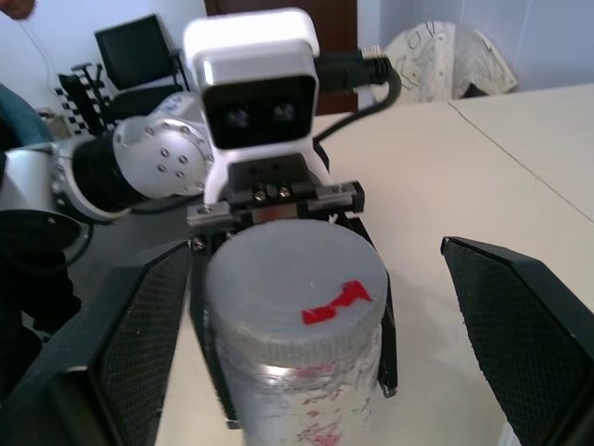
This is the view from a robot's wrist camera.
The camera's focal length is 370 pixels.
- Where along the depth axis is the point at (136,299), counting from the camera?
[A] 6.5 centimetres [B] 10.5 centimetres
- A
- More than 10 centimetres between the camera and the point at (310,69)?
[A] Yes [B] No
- A
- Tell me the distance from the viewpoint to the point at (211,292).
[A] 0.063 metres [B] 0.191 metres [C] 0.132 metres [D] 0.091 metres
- D
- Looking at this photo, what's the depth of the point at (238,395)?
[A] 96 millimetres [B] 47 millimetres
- A
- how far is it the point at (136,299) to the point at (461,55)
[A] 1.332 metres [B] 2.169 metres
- A
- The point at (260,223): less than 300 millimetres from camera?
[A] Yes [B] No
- A
